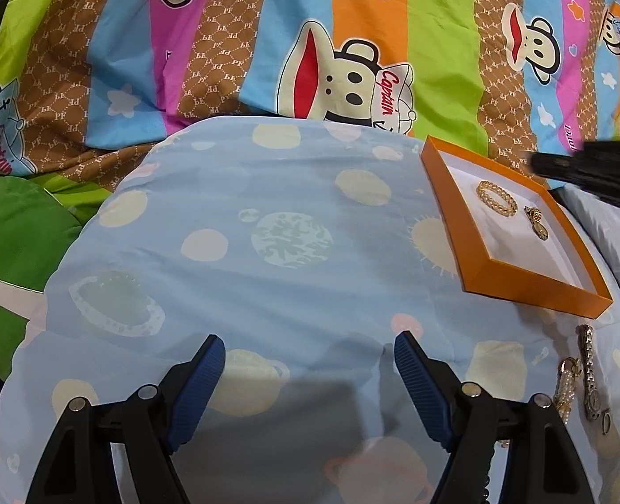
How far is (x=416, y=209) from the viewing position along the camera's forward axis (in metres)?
0.22

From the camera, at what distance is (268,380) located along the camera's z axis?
0.369 ft

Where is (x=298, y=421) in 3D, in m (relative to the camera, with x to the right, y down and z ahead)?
(-0.005, 0.073, 0.101)

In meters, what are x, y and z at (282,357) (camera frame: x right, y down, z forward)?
(-0.013, 0.050, 0.121)

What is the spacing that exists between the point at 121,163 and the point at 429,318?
1.475 ft

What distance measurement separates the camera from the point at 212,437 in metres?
0.09

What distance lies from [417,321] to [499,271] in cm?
6.5

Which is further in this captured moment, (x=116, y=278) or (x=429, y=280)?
(x=429, y=280)

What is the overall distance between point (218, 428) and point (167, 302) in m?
0.07

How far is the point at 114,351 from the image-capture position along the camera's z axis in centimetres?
10.6

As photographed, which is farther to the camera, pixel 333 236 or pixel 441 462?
pixel 333 236

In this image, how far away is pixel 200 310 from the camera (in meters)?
0.13

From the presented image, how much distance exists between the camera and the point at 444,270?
17.3cm

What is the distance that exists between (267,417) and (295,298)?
64mm

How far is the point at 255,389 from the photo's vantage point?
10.9 cm

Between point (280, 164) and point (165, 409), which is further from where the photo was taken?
point (280, 164)

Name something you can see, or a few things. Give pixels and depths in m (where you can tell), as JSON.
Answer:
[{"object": "dark beaded strand", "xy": [487, 493]}, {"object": "pale blue planet-print pillow", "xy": [263, 284], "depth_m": 0.148}]

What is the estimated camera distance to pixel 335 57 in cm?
31.0
